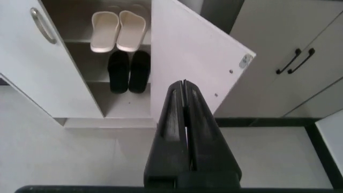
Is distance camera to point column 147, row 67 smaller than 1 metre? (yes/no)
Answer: yes
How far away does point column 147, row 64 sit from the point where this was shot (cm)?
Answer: It's about 76.9 centimetres away.
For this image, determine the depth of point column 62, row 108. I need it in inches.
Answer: Depth: 33.7 inches.
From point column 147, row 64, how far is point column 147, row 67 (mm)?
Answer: Roughly 12 millimetres.
